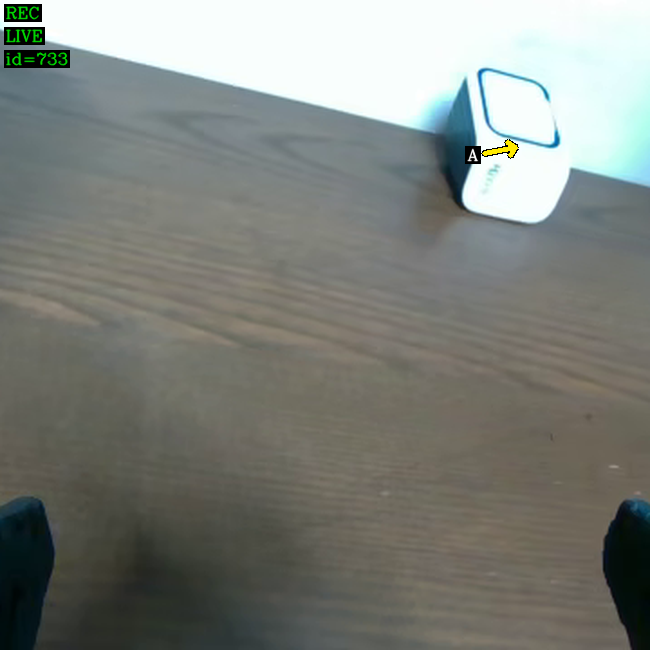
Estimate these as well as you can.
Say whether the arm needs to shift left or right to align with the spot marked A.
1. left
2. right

2

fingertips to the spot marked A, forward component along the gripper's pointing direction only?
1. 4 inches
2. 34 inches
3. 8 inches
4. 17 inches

4

